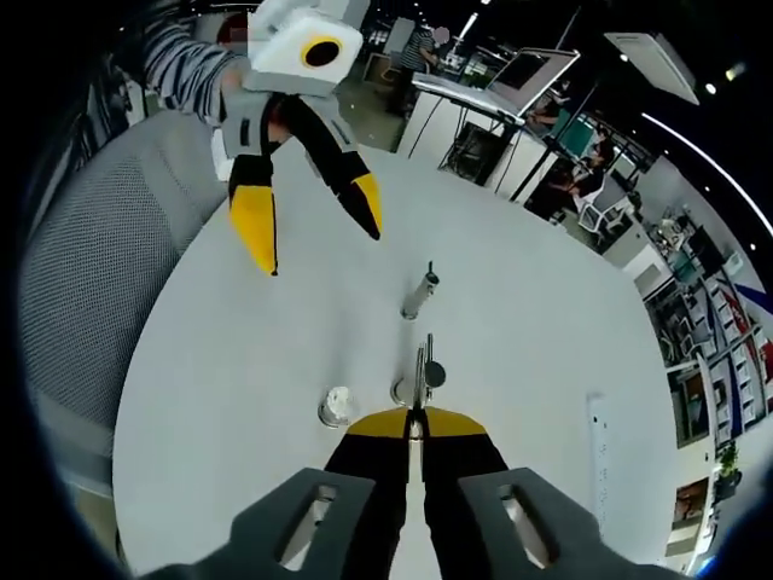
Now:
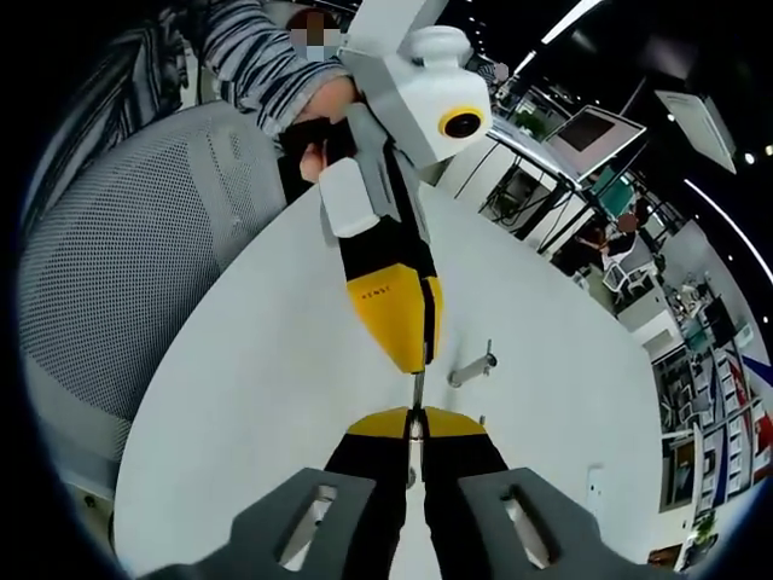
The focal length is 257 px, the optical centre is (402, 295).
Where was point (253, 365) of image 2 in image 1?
[213, 328]
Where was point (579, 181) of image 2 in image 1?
[519, 116]
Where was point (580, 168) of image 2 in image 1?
[520, 104]
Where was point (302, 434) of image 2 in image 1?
[261, 383]
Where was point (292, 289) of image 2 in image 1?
[243, 256]
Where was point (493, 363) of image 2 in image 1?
[435, 280]
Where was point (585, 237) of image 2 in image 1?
[551, 181]
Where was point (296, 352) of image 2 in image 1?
[249, 309]
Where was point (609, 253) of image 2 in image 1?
[580, 194]
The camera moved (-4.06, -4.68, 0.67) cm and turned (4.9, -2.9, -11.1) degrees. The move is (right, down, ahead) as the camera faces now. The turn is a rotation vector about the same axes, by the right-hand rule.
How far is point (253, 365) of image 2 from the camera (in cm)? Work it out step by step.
Match in image 1: (213, 328)
Lens distortion: too large to triangulate
Depth ≈ 18.8 cm
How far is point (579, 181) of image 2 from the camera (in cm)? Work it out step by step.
Match in image 1: (519, 116)
Lens distortion: too large to triangulate
Depth ≈ 41.8 cm
